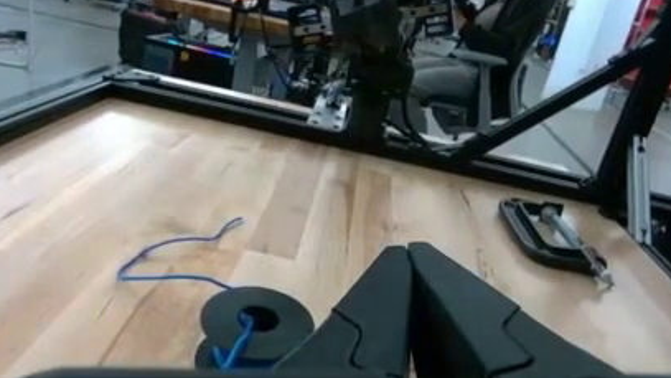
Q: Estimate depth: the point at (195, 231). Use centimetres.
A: 47.0 centimetres.
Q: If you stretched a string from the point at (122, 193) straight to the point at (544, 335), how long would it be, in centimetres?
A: 49.2 centimetres.
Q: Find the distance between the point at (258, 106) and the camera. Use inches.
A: 30.8 inches.
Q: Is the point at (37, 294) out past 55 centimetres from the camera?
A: No.
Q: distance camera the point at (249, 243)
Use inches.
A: 18.5 inches.
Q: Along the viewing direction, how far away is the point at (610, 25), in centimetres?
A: 406.7 centimetres.
